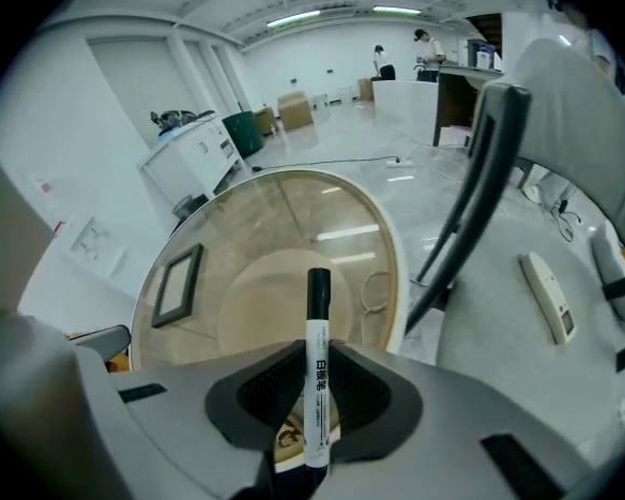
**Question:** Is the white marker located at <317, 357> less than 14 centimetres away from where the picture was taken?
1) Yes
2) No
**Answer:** 1)

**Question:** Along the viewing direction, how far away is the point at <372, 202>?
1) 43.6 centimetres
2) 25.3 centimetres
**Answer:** 2)

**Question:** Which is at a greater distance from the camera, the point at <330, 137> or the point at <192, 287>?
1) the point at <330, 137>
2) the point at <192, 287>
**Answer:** 1)

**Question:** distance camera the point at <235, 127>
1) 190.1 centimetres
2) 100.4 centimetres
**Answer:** 1)

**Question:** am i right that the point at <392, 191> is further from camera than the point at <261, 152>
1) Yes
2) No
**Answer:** 2)

